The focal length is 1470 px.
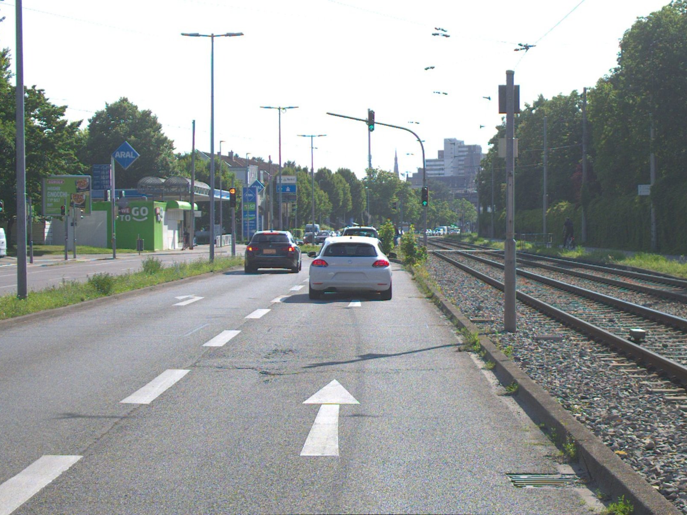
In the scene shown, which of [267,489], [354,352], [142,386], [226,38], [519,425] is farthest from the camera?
[226,38]

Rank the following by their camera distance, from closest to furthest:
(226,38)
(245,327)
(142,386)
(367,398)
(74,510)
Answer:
(74,510) < (367,398) < (142,386) < (245,327) < (226,38)

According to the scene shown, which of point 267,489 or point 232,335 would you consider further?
point 232,335

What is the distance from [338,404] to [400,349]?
5511 millimetres

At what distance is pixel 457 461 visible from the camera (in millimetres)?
9858

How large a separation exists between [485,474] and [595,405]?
3261 millimetres

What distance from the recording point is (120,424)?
11.6 m

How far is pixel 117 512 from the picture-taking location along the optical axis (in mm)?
8042

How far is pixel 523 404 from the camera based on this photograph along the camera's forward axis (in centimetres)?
1292

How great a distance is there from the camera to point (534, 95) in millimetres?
20548

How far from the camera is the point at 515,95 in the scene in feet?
67.0

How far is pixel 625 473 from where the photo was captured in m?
8.51

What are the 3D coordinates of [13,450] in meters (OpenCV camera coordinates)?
(-2.28, 1.32, 10.18)

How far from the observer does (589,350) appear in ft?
58.6

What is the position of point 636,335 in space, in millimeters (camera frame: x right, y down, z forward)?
(4045, 1076, 20248)

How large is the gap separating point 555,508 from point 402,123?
2145 inches

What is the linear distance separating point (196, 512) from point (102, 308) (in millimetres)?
18957

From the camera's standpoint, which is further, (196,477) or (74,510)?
(196,477)

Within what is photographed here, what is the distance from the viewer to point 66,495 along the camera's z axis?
849 centimetres

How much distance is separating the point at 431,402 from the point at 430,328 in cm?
891

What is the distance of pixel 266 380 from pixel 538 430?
4230mm

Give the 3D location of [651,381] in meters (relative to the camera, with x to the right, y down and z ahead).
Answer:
(2.98, 1.19, 14.22)

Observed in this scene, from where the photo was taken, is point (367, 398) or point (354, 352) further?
point (354, 352)
